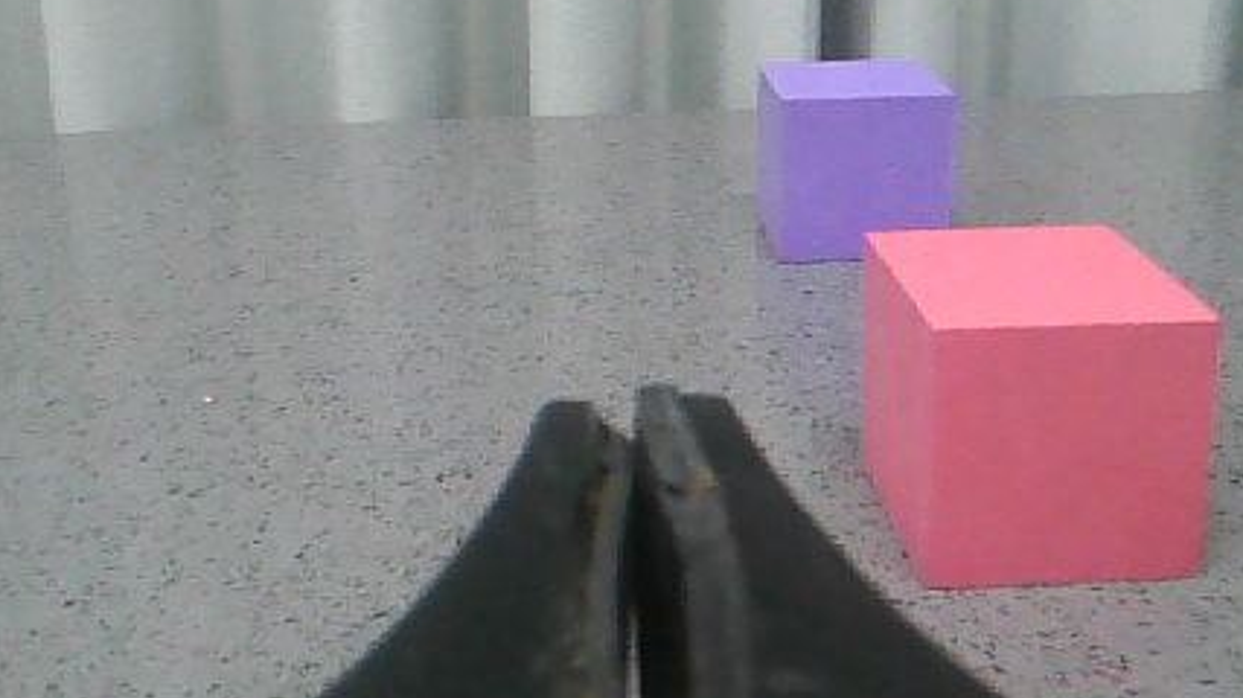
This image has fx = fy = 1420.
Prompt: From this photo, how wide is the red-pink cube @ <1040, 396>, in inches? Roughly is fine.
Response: 3 inches

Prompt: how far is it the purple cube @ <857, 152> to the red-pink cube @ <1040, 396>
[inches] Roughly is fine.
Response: 8 inches

